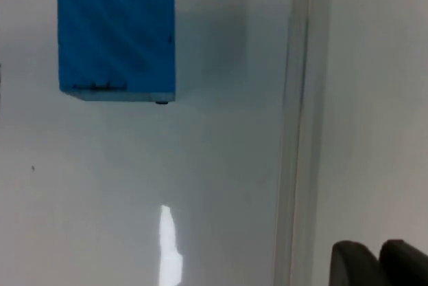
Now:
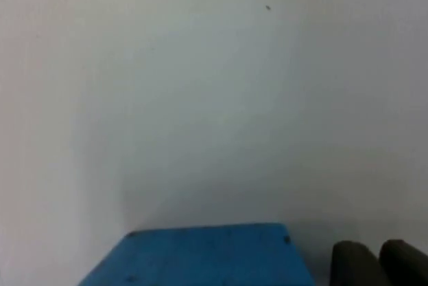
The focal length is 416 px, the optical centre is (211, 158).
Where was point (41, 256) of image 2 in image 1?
[23, 28]
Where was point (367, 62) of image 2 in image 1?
out of view
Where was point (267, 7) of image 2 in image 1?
out of view
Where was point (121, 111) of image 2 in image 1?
out of view
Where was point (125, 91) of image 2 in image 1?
out of view
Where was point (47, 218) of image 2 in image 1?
[29, 4]
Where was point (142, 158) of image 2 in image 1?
out of view
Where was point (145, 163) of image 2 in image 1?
out of view
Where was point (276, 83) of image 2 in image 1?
out of view
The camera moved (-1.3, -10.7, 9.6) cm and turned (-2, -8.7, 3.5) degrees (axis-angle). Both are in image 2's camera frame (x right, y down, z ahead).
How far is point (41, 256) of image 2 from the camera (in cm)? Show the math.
Same point in image 1: (23, 28)
Lens distortion: small
With the camera's turn undone = (23, 28) rotated by (2, 8.7, -3.5) degrees = (86, 29)
Parallax in y = 29 - 256 = -227 px
Pixels from centre = 29 - 158 = -129 px
Depth = (focal length * move down - pixels from centre * move ahead) / parallax = (416 * (-10.7) - (-129) * 9.6) / (-227) = (-4451.2 - (-1238.4)) / (-227) = -3212.8 / (-227) = 14.2 cm
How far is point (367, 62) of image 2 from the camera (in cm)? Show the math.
Same point in image 1: out of view, so can't triangulate
Estimated depth ≈ 13.0 cm
